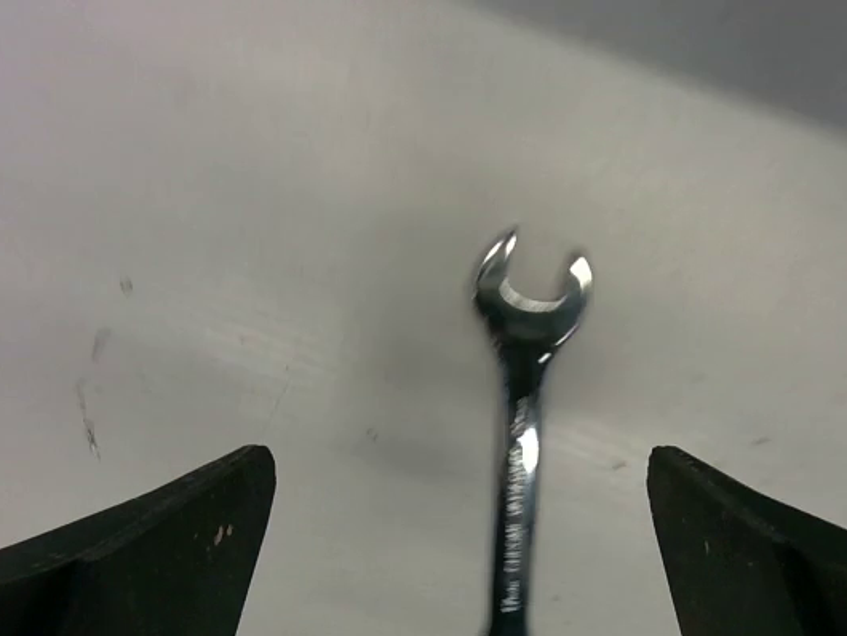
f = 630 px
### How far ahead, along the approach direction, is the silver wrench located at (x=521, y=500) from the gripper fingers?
2.1 cm

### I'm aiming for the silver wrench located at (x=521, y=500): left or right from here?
right

